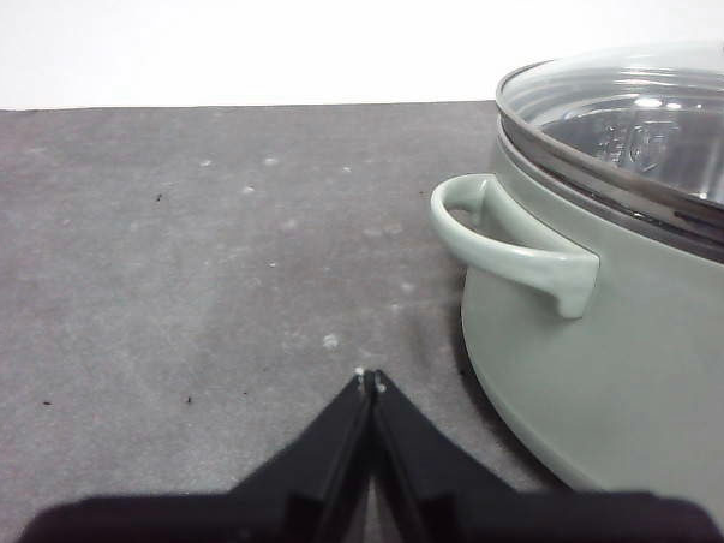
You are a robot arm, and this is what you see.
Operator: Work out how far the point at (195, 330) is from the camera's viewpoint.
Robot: ~33.5 cm
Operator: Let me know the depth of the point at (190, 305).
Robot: ~35.7 cm
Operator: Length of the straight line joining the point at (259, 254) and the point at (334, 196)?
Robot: ~11.1 cm
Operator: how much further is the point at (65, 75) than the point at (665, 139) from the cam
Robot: ~37.1 cm
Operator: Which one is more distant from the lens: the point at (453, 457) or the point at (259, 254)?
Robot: the point at (259, 254)
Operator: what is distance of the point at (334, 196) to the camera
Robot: ~49.3 cm
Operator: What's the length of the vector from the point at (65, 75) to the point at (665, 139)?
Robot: ~68.0 cm
